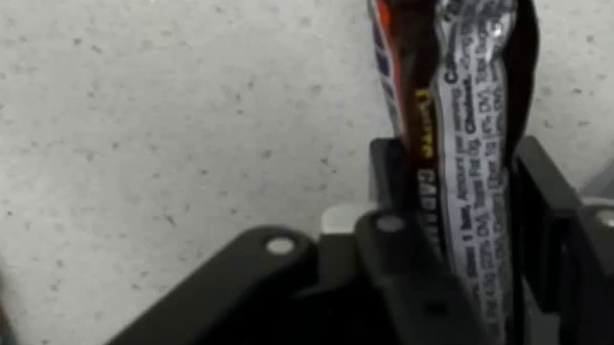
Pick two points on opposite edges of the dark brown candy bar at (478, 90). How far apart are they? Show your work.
Physical size ≈ 2.8 cm
Edges: (387, 99), (531, 86)
Apparent size = √((531 − 387)² + (99 − 86)²) = 145 px
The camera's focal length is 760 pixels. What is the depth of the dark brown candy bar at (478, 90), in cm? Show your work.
Depth = focal length × physical size ÷ apparent size = 760 × 2.8 ÷ 145 = 14.7 cm
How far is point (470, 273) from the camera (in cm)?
15.3
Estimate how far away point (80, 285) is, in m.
0.241
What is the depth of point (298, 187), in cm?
22.7
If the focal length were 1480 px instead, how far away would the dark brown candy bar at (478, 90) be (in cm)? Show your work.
Depth = focal length × physical size ÷ apparent size = 1480 × 2.8 ÷ 145 = 28.6 cm
